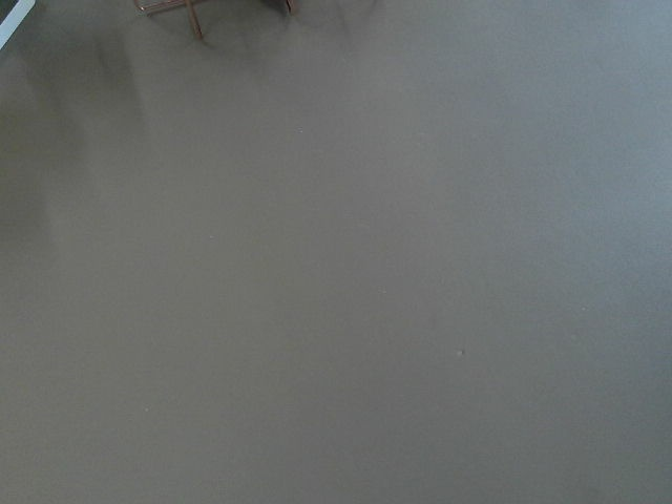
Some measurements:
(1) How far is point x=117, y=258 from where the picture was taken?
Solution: 40.1 cm
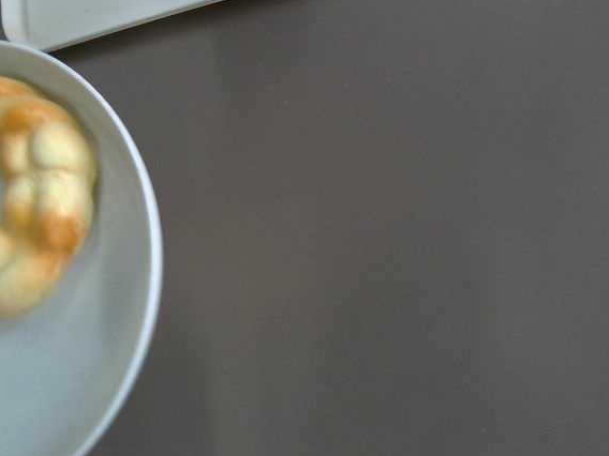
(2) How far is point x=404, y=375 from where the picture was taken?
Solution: 30.6 cm
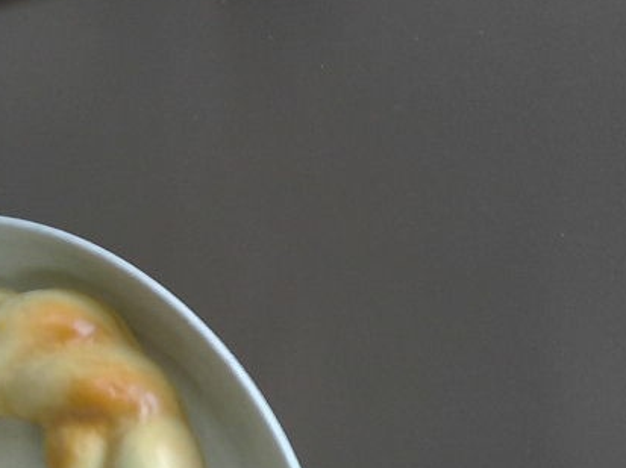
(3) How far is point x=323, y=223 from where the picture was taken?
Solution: 30.8 cm
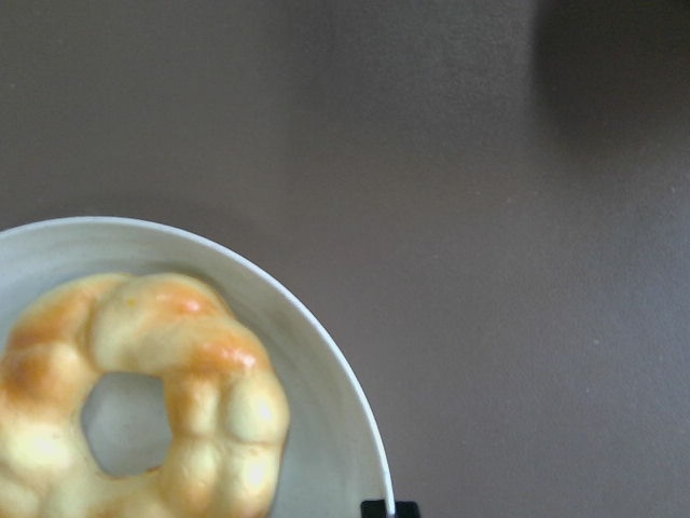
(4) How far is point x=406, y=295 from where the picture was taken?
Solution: 17.0 cm
